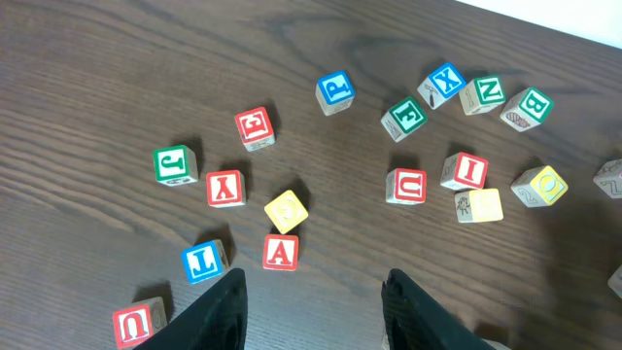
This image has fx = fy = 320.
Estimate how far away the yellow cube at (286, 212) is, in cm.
28.2
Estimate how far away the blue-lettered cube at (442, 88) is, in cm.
33.1
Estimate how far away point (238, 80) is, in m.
0.336
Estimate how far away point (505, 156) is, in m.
0.340
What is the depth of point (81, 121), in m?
0.319
